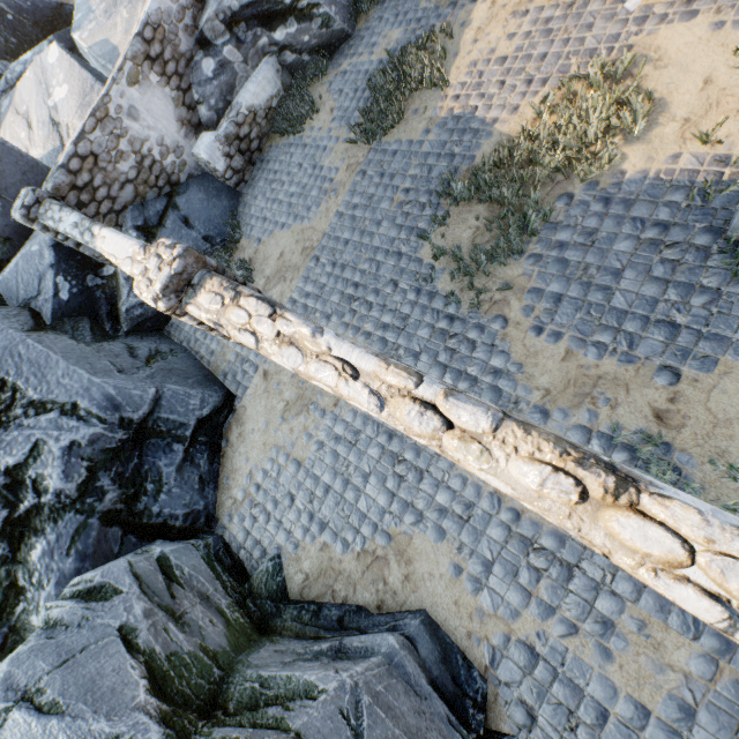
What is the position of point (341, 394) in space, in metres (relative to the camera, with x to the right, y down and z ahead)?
(-0.21, 0.18, 2.69)

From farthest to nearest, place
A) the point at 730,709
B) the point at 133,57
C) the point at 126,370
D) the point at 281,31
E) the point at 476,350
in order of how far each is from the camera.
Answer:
1. the point at 281,31
2. the point at 133,57
3. the point at 126,370
4. the point at 476,350
5. the point at 730,709

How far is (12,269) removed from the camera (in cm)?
821

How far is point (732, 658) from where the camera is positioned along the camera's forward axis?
132 inches

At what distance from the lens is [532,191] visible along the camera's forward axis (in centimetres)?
560

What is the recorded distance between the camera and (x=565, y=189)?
5.36 metres

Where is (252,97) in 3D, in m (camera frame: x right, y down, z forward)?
(-2.84, -6.59, 8.95)

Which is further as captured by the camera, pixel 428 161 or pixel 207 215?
pixel 207 215

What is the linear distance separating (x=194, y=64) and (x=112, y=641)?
11.0 meters

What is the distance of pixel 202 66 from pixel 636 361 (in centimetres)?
1064

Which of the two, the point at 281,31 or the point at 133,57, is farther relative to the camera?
the point at 281,31

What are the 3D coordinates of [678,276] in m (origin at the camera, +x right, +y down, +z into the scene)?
(3.67, -1.10, 4.39)

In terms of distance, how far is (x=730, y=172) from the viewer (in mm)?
4430

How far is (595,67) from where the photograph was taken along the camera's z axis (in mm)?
5574

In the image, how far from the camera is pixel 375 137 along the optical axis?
752 centimetres

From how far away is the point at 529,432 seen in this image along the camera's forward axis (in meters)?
1.96

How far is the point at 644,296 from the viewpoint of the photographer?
177 inches

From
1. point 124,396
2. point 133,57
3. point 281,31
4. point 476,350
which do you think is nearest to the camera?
point 476,350

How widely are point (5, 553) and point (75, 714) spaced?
343 cm

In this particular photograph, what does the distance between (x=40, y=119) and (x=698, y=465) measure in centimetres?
1595

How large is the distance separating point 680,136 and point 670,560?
18.9ft

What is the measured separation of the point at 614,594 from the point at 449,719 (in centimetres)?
215
